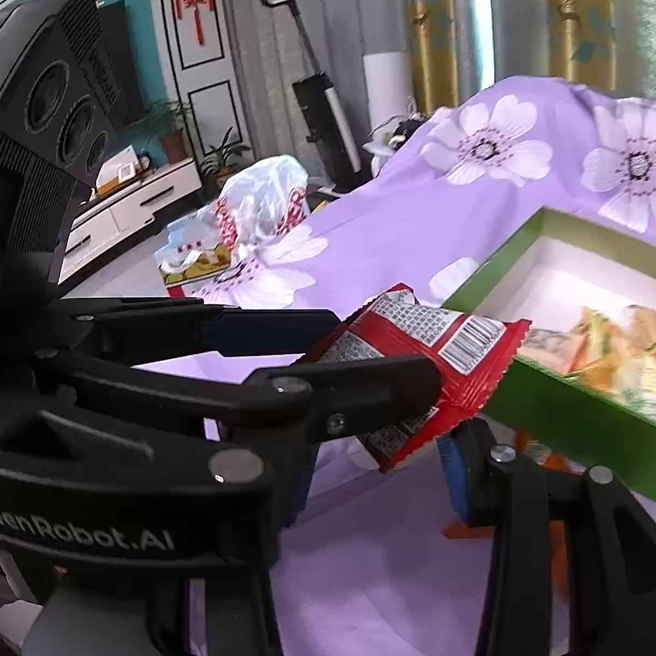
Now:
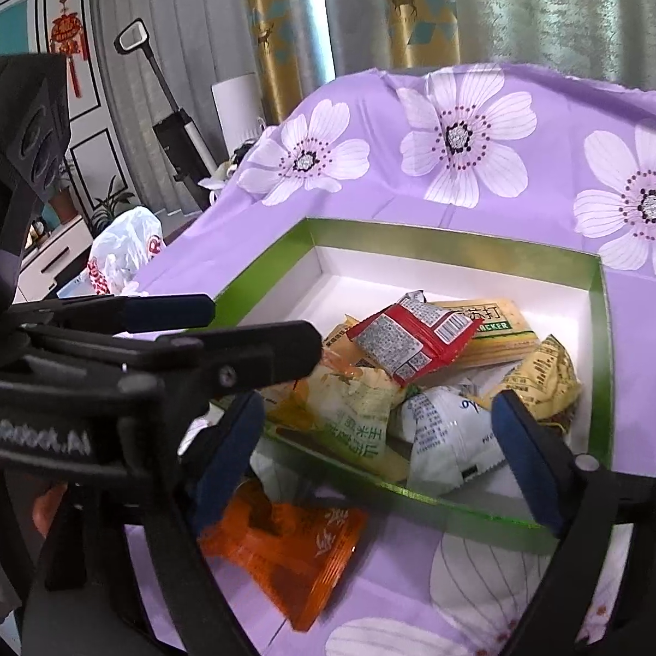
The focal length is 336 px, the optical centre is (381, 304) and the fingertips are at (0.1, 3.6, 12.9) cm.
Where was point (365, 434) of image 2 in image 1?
[647, 404]
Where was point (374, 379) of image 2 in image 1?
[649, 362]
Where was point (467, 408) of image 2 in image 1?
out of view
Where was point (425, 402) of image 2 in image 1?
out of view
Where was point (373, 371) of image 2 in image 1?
[643, 356]
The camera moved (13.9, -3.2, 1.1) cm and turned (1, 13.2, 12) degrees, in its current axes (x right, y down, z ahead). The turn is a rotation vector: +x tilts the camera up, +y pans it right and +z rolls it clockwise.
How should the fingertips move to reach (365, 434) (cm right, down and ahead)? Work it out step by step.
Same point in image 1: (647, 404)
Lens distortion: too large to triangulate
Depth by eye ≈ 16.6 cm
Right of the camera ≈ -0.8 cm
Down from the camera ≈ 6.7 cm
From the fingertips = (right, down, depth) − fingertips = (-0.8, 6.7, 16.6) − (0.1, 3.6, 12.9) = (-0.9, 3.1, 3.7) cm
Would closing now pinch that exact spot? no
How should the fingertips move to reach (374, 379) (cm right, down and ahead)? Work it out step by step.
Same point in image 1: (649, 362)
Lens distortion: too large to triangulate
Depth by eye ≈ 19.0 cm
Right of the camera = (x − centre x) × depth ÷ focal length = (374 − 381) × 19.0 ÷ 336 = -0.4 cm
Down from the camera = (y − centre y) × depth ÷ focal length = (379 − 304) × 19.0 ÷ 336 = 4.2 cm
From the fingertips = (right, down, depth) − fingertips = (-0.4, 4.2, 19.0) − (0.1, 3.6, 12.9) = (-0.5, 0.6, 6.1) cm
Would closing now pinch that exact spot? no
